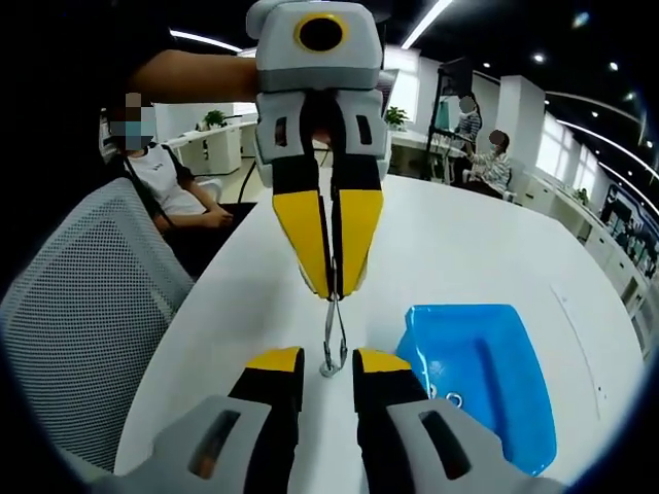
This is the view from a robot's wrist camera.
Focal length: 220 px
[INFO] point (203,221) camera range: 64.7 centimetres
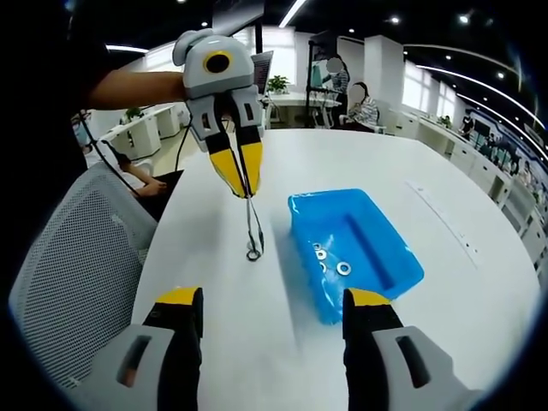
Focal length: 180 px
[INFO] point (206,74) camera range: 13.6 centimetres
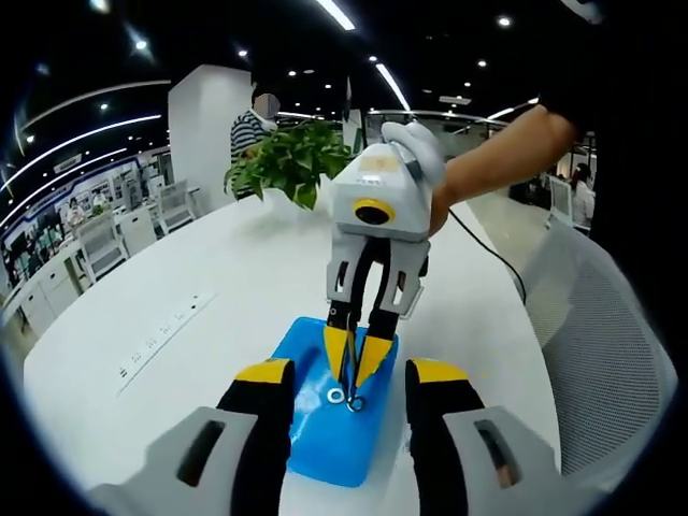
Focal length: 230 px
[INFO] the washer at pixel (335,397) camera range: 21.6 centimetres
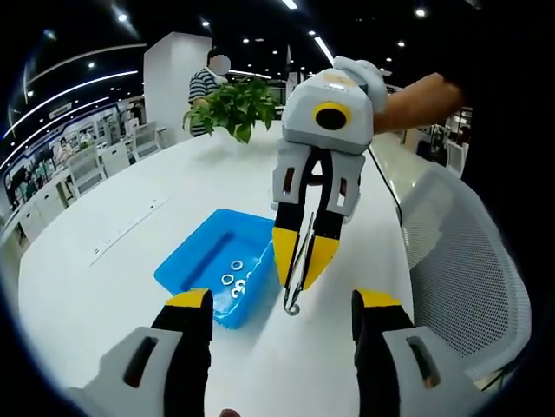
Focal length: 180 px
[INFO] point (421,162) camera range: 351.7 centimetres
